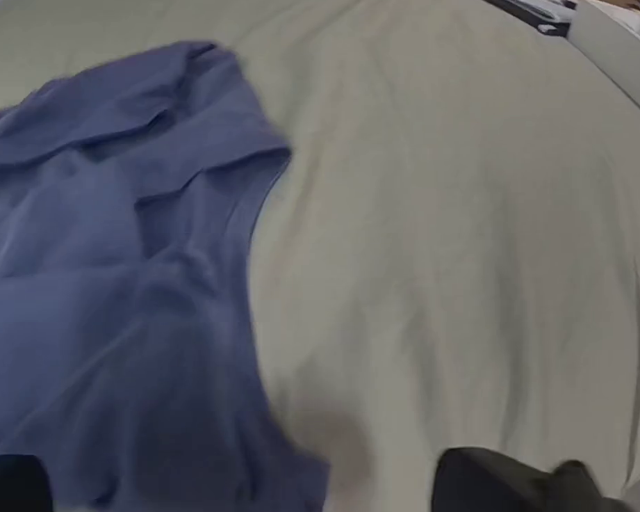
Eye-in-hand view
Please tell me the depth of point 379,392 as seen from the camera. 6.1 inches.
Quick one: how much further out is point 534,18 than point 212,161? 7.6 inches.
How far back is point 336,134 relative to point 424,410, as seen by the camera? 3.7 inches.
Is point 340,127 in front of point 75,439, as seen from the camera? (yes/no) No.
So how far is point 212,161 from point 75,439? 6.3 inches.
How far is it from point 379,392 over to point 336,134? 6.3 inches.
